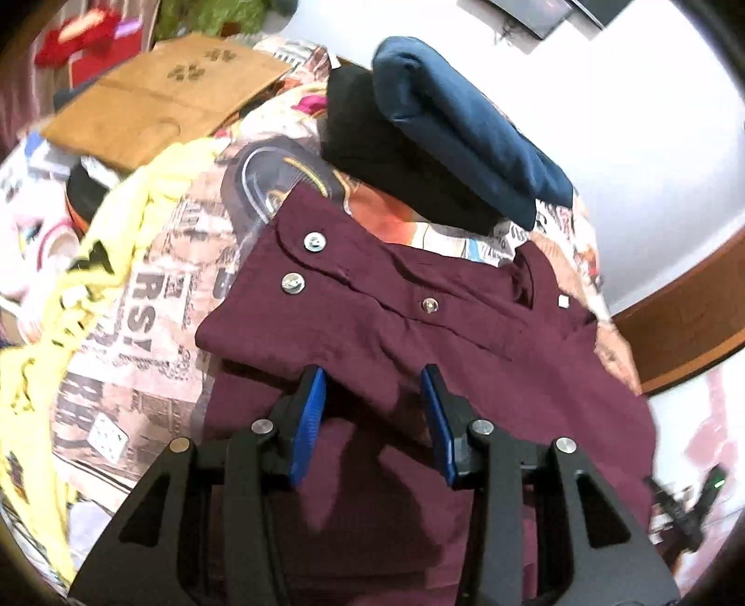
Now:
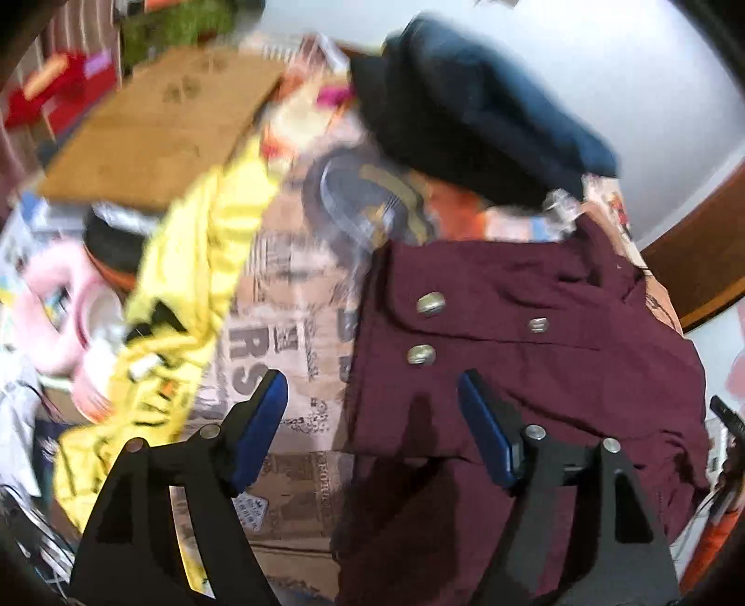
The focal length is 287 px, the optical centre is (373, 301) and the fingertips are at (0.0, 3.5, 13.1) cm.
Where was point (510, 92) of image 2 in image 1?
[439, 94]
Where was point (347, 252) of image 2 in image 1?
[245, 221]
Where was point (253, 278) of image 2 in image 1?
[167, 232]
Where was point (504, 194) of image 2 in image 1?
[443, 211]
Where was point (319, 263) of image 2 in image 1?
[219, 227]
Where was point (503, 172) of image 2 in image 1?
[443, 189]
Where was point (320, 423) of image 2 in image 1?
[181, 372]
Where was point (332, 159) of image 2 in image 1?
[267, 144]
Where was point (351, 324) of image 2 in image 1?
[227, 284]
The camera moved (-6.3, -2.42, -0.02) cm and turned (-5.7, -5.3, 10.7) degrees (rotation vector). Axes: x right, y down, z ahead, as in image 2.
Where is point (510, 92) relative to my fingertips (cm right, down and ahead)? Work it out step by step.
In image 1: (439, 94)
Lens distortion: too large to triangulate
Depth by eye ≈ 14.5 cm
Right of the camera ≈ 9.7 cm
Down from the camera ≈ -14.8 cm
Offset = (right, down, depth) - fingertips = (9.7, -14.8, 14.5) - (0.0, 3.5, 13.1) = (9.7, -18.3, 1.4) cm
Is that point where the fingertips would close? no
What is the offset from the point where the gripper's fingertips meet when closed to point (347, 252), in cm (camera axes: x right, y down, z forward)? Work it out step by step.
In image 1: (245, 221)
Lens distortion: too large to triangulate
Depth by eye ≈ 17.3 cm
Right of the camera = (x - centre x) * depth / focal length = (347 - 373) * 17.3 / 287 = -1.6 cm
Down from the camera = (y - centre y) * depth / focal length = (252 - 301) * 17.3 / 287 = -3.0 cm
Offset = (right, down, depth) - fingertips = (-1.6, -3.0, 17.3) - (0.0, 3.5, 13.1) = (-1.6, -6.5, 4.2) cm
Is that point where the fingertips would close? no
